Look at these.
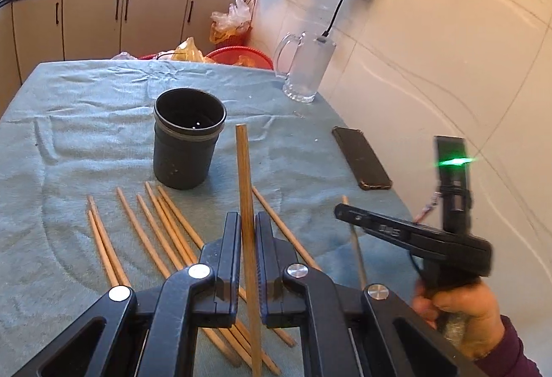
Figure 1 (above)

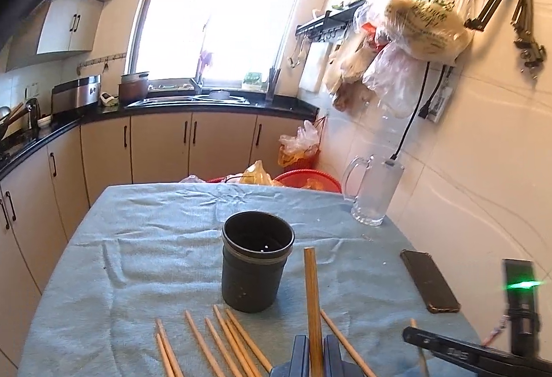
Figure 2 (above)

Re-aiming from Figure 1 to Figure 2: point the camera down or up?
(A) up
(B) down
(A)

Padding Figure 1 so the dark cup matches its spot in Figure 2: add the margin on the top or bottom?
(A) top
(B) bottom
(A)

